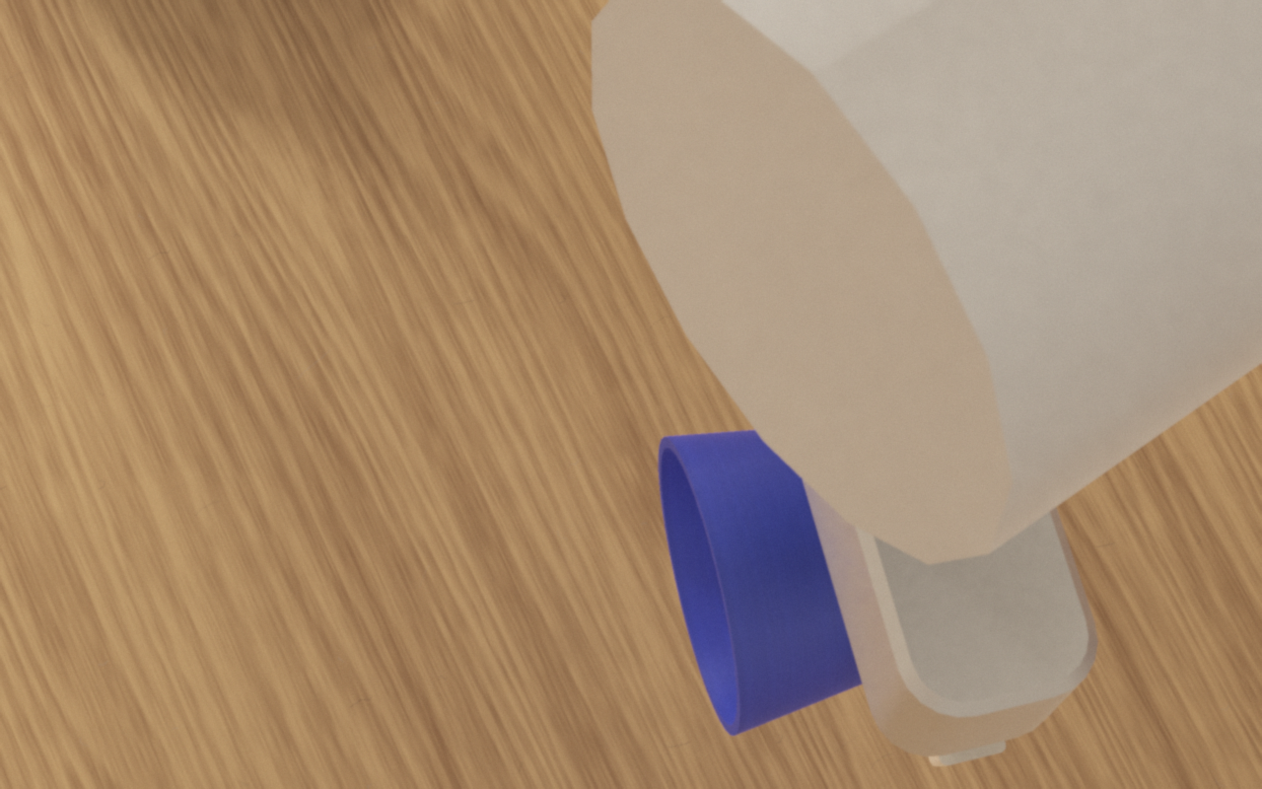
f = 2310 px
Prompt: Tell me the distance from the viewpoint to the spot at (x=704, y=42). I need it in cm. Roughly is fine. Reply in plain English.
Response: 35 cm or so.

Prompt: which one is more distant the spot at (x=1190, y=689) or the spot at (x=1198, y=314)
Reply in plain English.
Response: The spot at (x=1190, y=689), by depth.

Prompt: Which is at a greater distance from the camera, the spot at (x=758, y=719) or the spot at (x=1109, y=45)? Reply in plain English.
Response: The spot at (x=758, y=719) sits farther back.

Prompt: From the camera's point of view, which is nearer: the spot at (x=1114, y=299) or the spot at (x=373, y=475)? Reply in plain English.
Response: That would be the spot at (x=1114, y=299).

